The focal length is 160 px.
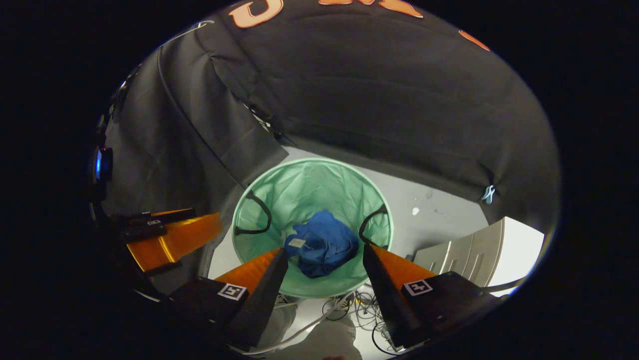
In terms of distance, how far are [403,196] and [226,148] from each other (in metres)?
0.993

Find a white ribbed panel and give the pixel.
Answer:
(469, 255)

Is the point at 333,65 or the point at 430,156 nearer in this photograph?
the point at 333,65

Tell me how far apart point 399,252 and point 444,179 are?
522 mm

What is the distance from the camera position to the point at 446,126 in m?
0.470

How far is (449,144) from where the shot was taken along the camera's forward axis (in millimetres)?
532

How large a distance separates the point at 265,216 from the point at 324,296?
268 millimetres

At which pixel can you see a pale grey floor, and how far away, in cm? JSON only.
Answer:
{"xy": [439, 210], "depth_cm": 71.8}

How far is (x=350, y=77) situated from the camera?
1.555ft

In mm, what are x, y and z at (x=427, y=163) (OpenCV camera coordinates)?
(548, -120, 690)

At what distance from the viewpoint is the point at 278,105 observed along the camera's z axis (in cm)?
75.0

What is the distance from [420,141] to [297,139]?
0.700 m

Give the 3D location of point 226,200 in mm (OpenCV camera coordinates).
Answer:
(-527, 104, 770)

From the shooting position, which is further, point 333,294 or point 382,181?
point 382,181

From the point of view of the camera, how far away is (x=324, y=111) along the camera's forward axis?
688mm

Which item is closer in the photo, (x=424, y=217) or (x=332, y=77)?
(x=332, y=77)

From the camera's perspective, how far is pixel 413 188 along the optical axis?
0.809 m

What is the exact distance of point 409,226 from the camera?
27.47 inches

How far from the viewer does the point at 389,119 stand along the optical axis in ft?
1.938
